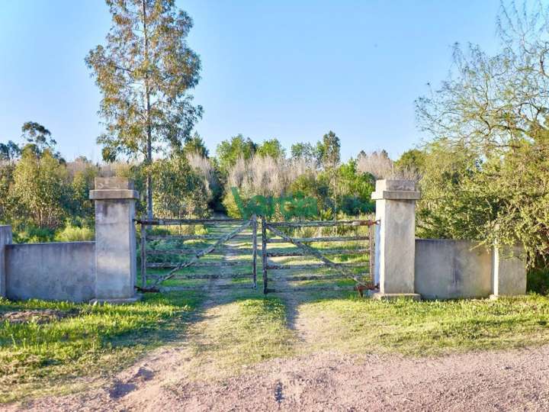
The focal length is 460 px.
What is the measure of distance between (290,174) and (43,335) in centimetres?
3079

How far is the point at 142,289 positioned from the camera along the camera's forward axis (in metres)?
8.36

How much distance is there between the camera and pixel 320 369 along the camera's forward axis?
468cm

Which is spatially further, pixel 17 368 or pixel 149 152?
pixel 149 152

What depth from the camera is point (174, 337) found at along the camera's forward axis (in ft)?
19.9

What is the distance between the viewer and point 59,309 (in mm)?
7234

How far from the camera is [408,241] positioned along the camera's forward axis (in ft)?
27.1

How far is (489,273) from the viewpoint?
8.62 meters

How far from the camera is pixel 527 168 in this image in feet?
26.0

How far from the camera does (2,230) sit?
813cm

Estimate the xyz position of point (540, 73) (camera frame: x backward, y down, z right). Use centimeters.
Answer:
(-821, -235, 472)

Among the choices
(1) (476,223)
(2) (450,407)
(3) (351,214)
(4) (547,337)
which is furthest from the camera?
(3) (351,214)

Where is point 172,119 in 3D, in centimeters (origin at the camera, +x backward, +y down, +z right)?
(-1850, -346, -407)

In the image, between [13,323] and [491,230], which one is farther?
[491,230]

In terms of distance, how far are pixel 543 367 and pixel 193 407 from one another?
3.61 m

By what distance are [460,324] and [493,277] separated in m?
2.71

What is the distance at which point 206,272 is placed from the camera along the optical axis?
507 inches

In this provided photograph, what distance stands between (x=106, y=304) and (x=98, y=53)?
13712mm

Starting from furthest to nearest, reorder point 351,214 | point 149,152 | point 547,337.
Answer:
1. point 351,214
2. point 149,152
3. point 547,337

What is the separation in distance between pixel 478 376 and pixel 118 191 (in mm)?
6062

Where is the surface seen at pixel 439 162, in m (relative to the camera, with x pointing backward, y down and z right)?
(-10.59, -0.99, 3.78)

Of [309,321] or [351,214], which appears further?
[351,214]

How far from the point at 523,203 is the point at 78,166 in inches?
1431
